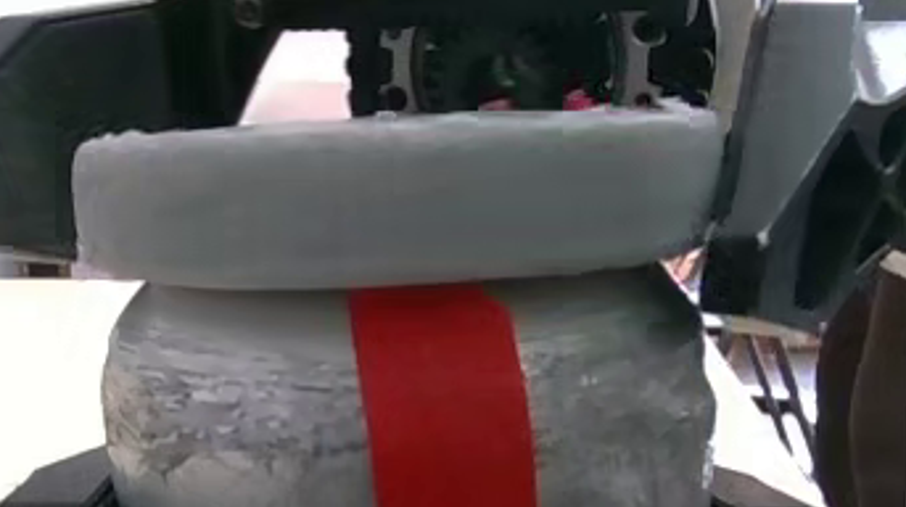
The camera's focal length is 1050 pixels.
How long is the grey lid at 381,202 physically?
4.4 cm
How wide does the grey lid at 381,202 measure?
1.0 cm
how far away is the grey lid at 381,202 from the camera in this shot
6.5 cm
